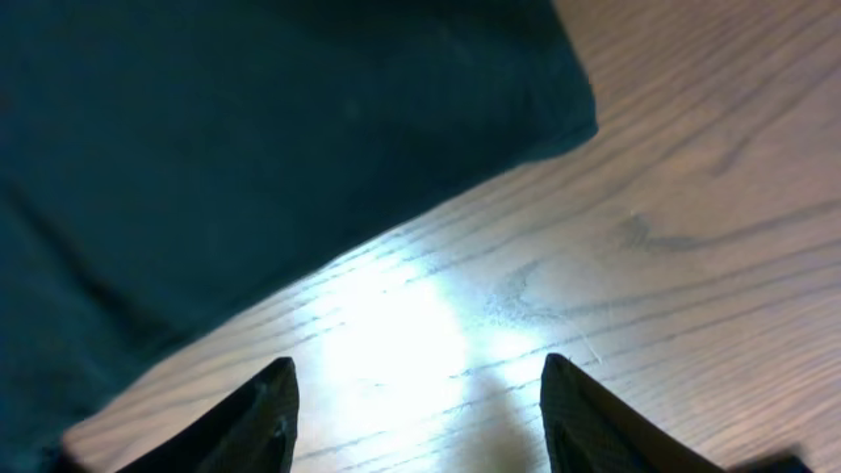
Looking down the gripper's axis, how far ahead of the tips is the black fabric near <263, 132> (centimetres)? 13.5 centimetres.
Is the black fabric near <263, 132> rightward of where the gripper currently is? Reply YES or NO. NO.
